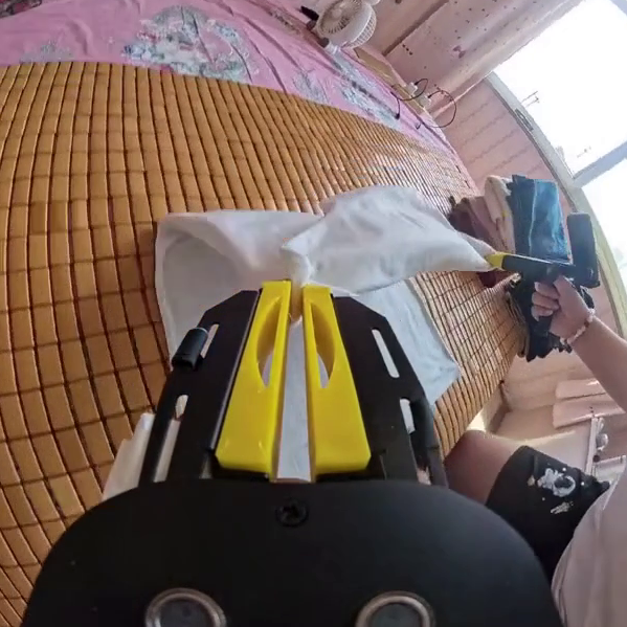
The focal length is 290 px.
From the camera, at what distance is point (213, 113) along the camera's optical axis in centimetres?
56.4

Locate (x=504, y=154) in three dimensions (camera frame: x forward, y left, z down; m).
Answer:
(1.933, -1.622, -1.282)

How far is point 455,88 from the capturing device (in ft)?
6.134

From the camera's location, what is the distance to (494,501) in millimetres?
608

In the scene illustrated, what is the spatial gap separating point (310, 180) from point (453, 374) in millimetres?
635

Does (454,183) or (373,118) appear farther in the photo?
(454,183)

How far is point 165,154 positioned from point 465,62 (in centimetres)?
265.2

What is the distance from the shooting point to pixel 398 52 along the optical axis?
1.981m

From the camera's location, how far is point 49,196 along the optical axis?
0.316 metres

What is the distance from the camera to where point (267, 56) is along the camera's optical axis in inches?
31.66

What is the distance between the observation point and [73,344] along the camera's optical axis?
0.302 m

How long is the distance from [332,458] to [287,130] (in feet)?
2.706

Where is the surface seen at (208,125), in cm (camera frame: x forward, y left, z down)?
(54.6, 23.5, -41.8)

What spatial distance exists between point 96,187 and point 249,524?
0.519 metres

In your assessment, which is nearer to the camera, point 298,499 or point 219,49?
point 298,499

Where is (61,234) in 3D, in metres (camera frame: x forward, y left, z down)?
(0.319, 0.365, -0.104)

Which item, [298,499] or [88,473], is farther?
[88,473]

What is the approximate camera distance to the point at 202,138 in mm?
523

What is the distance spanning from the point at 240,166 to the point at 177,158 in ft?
0.447

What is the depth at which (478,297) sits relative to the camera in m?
1.023

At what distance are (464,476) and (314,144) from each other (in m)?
1.058

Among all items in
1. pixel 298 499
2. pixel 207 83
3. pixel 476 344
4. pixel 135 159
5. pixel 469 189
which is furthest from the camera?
pixel 469 189

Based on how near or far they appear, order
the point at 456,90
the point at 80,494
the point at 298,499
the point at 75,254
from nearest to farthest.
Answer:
1. the point at 298,499
2. the point at 80,494
3. the point at 75,254
4. the point at 456,90
